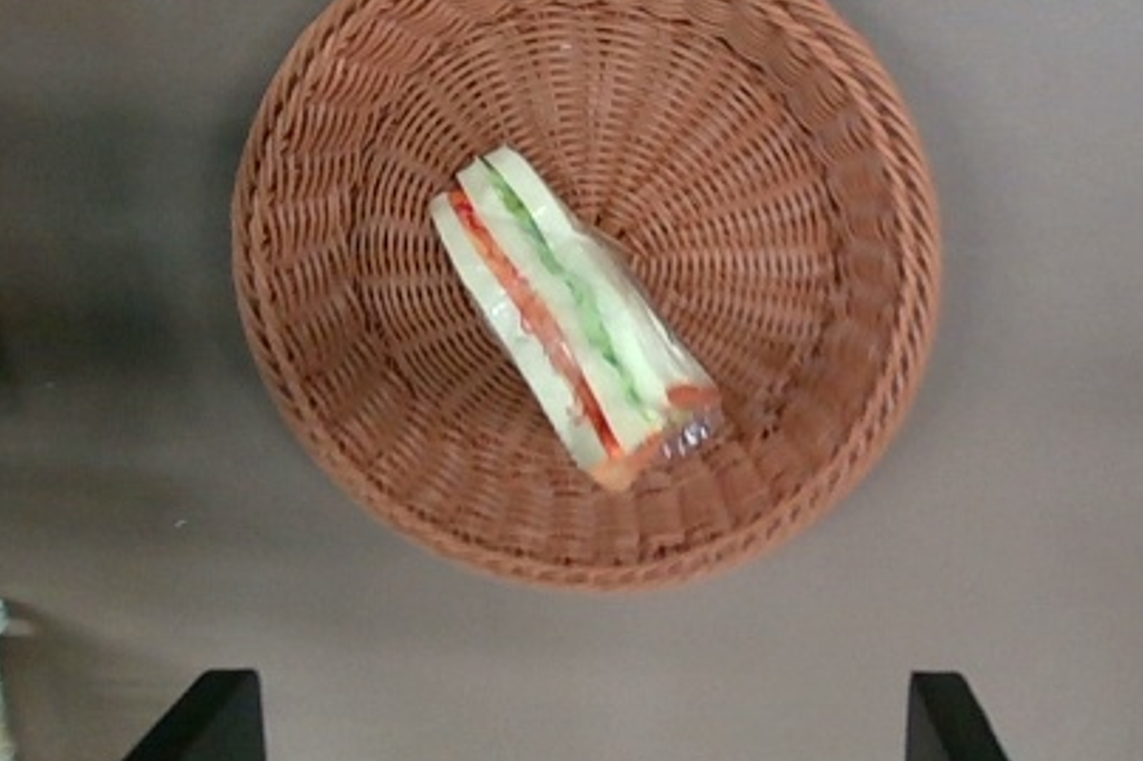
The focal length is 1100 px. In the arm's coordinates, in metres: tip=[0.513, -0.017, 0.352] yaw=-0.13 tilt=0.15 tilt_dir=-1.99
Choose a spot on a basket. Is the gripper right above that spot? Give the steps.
Basket: at (587, 241)
Going straight down, the gripper lands at: (674, 221)
Offset right in the picture ≈ -0.034 m
Offset up in the picture ≈ 0.001 m
Picture right, in the arm's axes = (cos(yaw), sin(yaw)) = (cos(-0.13), sin(-0.13)) = (0.992, -0.130)
Picture up, in the arm's axes = (-sin(yaw), cos(yaw)) = (0.130, 0.992)
Move = offset right * picture right + offset up * picture up = -0.034 * (0.992, -0.130) + 0.001 * (0.130, 0.992) = (-0.034, 0.005) m
Goal = tip + move = (0.513, -0.017) + (-0.034, 0.005) = (0.479, -0.012) m
Length of the move = sqrt((-0.034)^2 + 0.005^2) = 0.034 m
Lined up (within 0.02 m)? 0.034 >= 0.02, so no
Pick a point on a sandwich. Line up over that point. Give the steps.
Sandwich: at (572, 326)
Going straight down, the gripper lands at: (674, 221)
Offset right in the picture ≈ -0.037 m
Offset up in the picture ≈ -0.025 m
Picture right, in the arm's axes = (cos(yaw), sin(yaw)) = (cos(-0.13), sin(-0.13)) = (0.992, -0.130)
Picture up, in the arm's axes = (-sin(yaw), cos(yaw)) = (0.130, 0.992)
Move = offset right * picture right + offset up * picture up = -0.037 * (0.992, -0.130) + (-0.025) * (0.130, 0.992) = (-0.040, -0.020) m
Goal = tip + move = (0.513, -0.017) + (-0.040, -0.020) = (0.473, -0.037) m
Length of the move = sqrt((-0.040)^2 + (-0.020)^2) = 0.045 m
Lined up before the move (within 0.02 m)? 0.045 >= 0.02, so no
